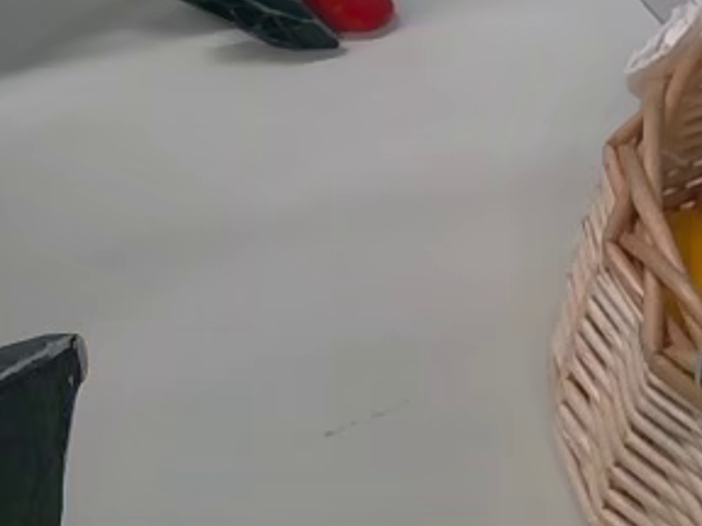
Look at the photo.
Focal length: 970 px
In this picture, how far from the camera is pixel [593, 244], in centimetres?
25 cm
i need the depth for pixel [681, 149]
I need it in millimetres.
283 mm
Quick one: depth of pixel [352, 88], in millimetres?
409 mm
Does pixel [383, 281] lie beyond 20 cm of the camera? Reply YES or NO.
YES
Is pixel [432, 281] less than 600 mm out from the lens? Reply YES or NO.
YES
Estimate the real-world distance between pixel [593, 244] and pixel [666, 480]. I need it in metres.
0.06 m
